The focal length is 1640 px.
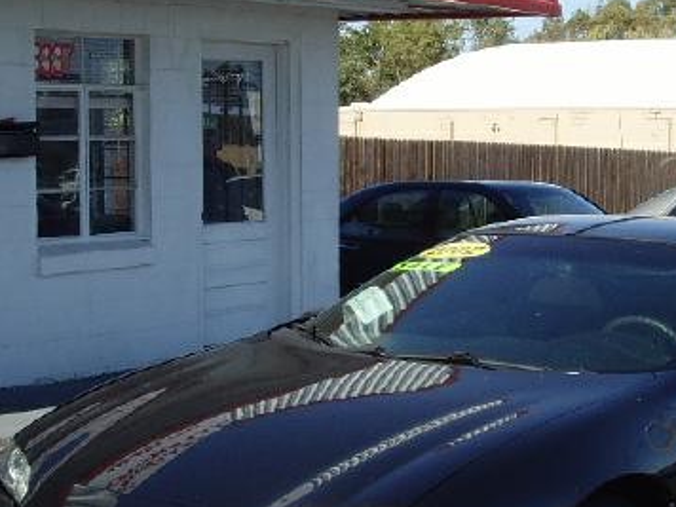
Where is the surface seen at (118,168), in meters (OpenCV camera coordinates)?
(-1.53, -0.59, 11.45)

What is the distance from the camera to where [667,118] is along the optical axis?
1881 inches

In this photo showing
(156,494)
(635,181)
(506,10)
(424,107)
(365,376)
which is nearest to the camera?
(156,494)

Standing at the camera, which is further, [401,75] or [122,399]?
[401,75]

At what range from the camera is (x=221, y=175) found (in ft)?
40.2

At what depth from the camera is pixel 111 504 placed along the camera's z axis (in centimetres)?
479

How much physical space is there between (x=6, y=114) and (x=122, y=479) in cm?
604

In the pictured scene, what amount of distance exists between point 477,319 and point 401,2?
6612mm

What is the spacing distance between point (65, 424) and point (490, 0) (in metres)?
7.56

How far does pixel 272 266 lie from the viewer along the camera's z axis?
1265cm

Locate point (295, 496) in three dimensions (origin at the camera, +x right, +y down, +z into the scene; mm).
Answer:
(-120, 683, 4608)

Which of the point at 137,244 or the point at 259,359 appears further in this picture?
the point at 137,244

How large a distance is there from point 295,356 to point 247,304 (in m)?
6.35

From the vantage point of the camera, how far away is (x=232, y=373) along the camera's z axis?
587cm

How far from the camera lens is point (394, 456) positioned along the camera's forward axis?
4.77m

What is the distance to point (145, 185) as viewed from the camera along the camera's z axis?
1152 cm

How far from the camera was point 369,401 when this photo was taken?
208 inches

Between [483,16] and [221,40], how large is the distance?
95.8 inches

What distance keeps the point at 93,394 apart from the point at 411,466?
1.67 meters

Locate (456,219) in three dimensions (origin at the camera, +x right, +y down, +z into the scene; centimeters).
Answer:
(113, -32, 1558)

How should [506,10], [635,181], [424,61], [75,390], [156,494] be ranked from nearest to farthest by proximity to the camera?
[156,494] → [75,390] → [506,10] → [635,181] → [424,61]

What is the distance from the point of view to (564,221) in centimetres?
686

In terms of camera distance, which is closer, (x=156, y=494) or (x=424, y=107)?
(x=156, y=494)
